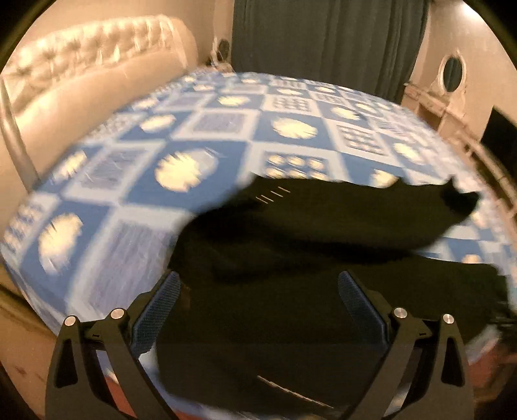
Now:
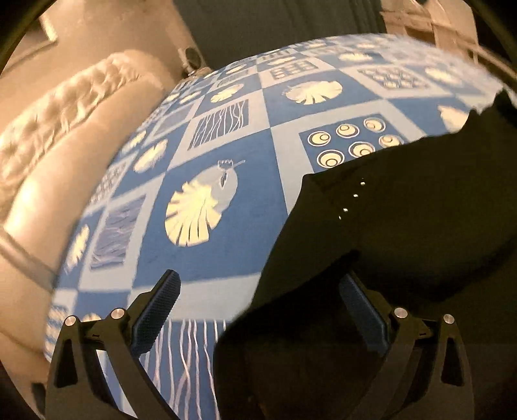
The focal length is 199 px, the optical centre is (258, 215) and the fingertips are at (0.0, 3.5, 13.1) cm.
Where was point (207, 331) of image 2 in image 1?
[165, 238]
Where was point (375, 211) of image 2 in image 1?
[281, 202]
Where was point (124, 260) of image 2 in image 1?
[117, 186]
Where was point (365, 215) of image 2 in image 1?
[273, 201]
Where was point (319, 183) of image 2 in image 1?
[260, 182]
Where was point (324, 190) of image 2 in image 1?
[259, 185]
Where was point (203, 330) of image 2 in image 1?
[163, 237]
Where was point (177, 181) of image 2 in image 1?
[172, 148]
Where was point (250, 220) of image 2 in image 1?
[216, 189]
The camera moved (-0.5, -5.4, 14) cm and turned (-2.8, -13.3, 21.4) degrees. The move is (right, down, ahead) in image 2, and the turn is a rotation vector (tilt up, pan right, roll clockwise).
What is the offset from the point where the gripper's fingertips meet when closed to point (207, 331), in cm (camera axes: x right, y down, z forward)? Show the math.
In image 1: (165, 238)
Lens distortion: too large to triangulate
Depth by eye ≈ 15.6 cm
Right of the camera ≈ -4.7 cm
Down from the camera ≈ 10.7 cm
From the fingertips = (right, down, depth) − fingertips = (-4.7, 10.7, 15.6) − (0.0, 3.5, 13.1) = (-4.7, 7.2, 2.5) cm
Would the fingertips close on that exact spot? no
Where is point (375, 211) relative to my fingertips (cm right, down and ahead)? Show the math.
In image 1: (281, 202)
Lens distortion: too large to triangulate
Depth by eye ≈ 15.3 cm
Right of the camera ≈ 10.4 cm
Down from the camera ≈ -0.3 cm
From the fingertips = (right, down, depth) − fingertips = (10.4, -0.3, 15.3) − (0.0, 3.5, 13.1) = (10.4, -3.8, 2.2) cm
Would the fingertips close on that exact spot? no
